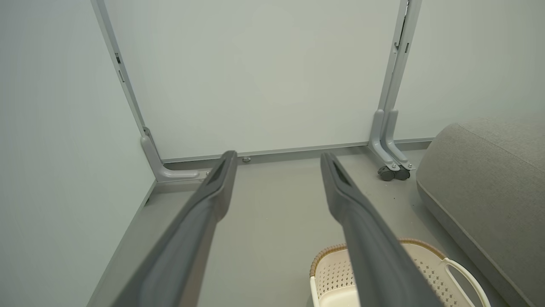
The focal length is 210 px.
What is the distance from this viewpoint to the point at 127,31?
62.2cm

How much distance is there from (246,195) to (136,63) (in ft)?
1.94

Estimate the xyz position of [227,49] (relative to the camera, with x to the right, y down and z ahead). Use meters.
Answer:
(-0.155, -0.325, 0.691)

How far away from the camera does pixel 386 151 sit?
927 mm

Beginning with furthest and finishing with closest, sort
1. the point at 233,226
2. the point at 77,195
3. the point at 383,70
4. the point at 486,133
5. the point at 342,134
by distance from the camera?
the point at 342,134
the point at 383,70
the point at 233,226
the point at 486,133
the point at 77,195

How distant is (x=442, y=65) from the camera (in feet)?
2.67

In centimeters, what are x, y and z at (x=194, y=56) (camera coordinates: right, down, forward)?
(-26.4, -29.9, 68.8)

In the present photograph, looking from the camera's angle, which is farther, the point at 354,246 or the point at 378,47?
the point at 378,47

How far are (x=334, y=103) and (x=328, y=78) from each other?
10.7 cm

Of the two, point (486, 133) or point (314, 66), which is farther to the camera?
point (314, 66)

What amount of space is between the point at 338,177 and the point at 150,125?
0.86 meters

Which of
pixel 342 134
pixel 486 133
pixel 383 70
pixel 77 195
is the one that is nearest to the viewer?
pixel 77 195

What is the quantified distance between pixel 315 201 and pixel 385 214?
236mm

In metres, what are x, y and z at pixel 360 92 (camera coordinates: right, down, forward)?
(0.346, -0.218, 0.834)

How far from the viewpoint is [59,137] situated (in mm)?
383

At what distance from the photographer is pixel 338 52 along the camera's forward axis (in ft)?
2.45

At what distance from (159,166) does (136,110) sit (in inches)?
8.44

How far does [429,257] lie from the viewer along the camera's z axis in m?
0.44

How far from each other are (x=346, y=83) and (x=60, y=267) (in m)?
0.94

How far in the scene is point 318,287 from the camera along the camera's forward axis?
456 mm

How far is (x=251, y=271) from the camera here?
55.8 centimetres

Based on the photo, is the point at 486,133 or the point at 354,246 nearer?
the point at 354,246

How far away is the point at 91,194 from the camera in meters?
0.45
